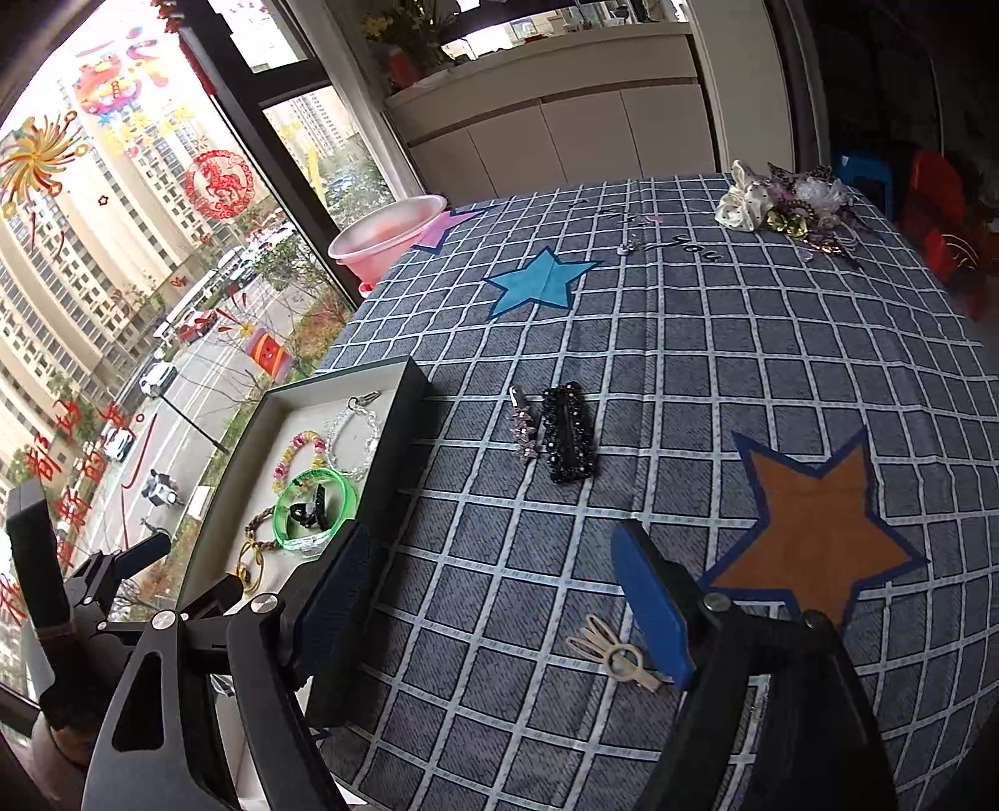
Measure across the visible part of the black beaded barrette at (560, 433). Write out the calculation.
Real span ≈ 3.0 cm
Opposite edges: (544, 436), (590, 428)
Apparent span = √((590 − 544)² + (436 − 428)²) = 47 px
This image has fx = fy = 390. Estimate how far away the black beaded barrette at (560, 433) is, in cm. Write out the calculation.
Distance = focal length × real span / apparent span = 390 × 3.0 / 47 = 24.9 cm
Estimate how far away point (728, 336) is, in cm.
24.5
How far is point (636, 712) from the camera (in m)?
0.14
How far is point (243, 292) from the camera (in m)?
0.90
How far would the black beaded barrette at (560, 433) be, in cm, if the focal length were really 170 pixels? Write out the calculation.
Distance = focal length × real span / apparent span = 170 × 3.0 / 47 = 10.9 cm
